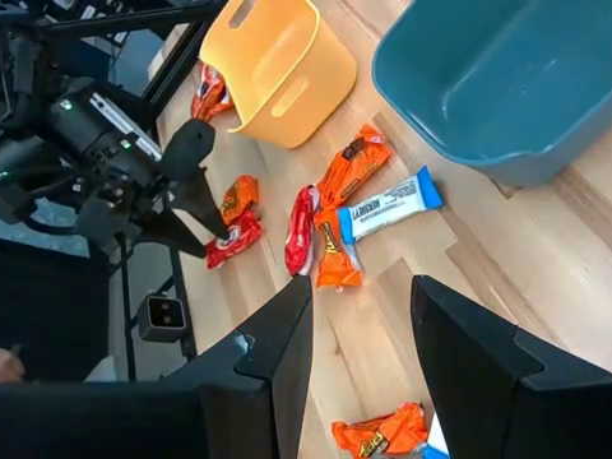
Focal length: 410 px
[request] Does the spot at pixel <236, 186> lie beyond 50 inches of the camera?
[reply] no
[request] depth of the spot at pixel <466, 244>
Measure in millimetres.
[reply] approx. 285 millimetres
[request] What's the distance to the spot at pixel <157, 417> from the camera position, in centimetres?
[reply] approx. 3 centimetres
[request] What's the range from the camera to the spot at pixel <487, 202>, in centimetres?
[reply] approx. 28 centimetres
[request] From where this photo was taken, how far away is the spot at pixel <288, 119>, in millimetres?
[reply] approx. 400 millimetres
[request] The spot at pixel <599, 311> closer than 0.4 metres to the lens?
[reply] yes
